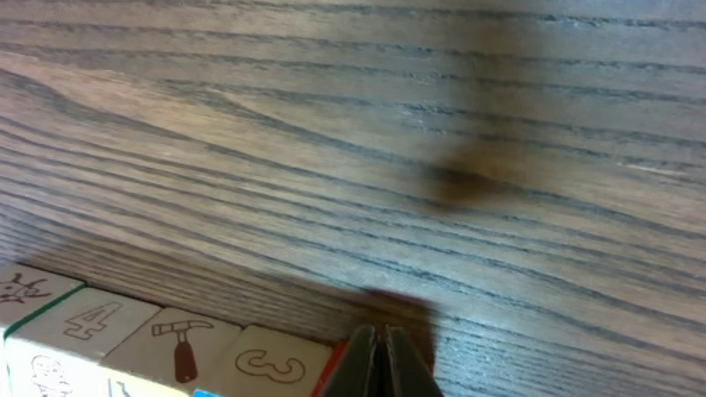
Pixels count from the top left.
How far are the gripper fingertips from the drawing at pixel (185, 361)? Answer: 6.6 cm away.
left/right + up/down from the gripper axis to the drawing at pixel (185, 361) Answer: The gripper should go 5.5 cm left and 2.8 cm down.
